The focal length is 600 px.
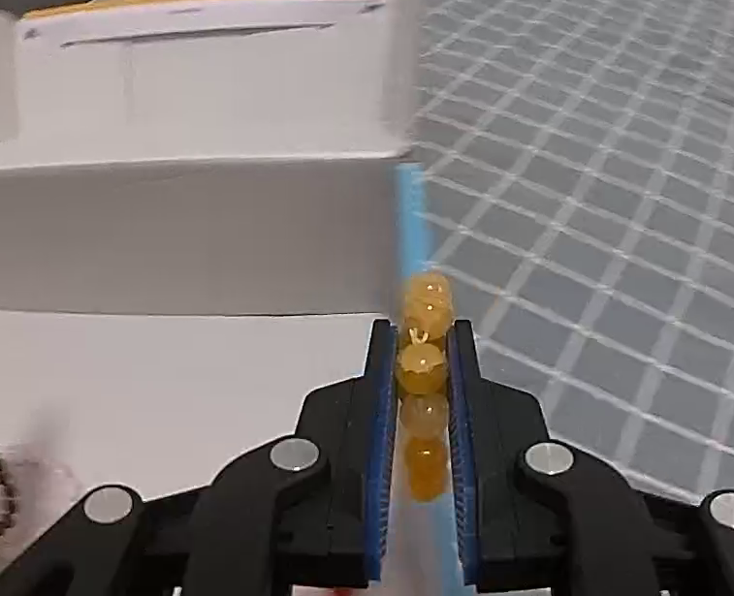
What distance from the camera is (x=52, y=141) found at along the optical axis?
46.9cm

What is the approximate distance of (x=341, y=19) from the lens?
442 mm

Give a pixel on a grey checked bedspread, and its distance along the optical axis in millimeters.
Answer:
(702,193), 412 millimeters

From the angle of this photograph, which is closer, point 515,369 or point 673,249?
point 515,369

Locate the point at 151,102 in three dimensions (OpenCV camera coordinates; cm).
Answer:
(-18.4, -15.7, 46.1)

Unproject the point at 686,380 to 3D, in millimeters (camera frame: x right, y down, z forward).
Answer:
(183, 54, 313)

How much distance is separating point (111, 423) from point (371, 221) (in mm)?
185

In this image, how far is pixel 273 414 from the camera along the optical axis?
0.315 metres

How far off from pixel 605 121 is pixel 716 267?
0.576 feet

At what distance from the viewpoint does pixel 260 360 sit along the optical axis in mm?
335

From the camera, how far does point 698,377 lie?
1.029 ft

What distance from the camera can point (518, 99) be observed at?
49.3 centimetres

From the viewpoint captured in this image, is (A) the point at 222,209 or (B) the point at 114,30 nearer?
(A) the point at 222,209

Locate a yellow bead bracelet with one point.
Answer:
(424, 387)

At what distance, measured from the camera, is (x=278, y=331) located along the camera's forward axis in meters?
0.346

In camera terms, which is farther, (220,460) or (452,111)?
(452,111)

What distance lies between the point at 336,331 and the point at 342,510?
27.1cm

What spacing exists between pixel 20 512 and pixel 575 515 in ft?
1.027

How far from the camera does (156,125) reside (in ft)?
1.531
